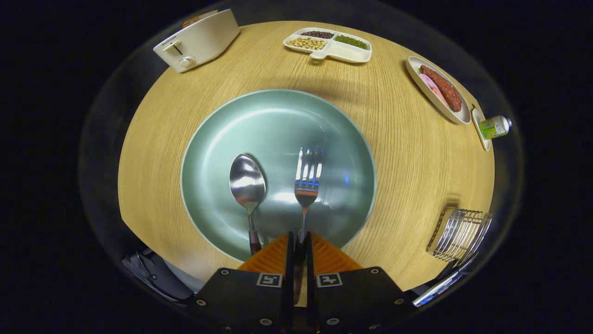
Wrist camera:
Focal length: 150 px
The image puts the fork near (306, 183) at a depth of 16.3 centimetres.
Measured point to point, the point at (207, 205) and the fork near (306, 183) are 12.6 centimetres apart.
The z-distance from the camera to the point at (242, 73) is 18.5 centimetres.
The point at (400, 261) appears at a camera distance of 16.4 centimetres.
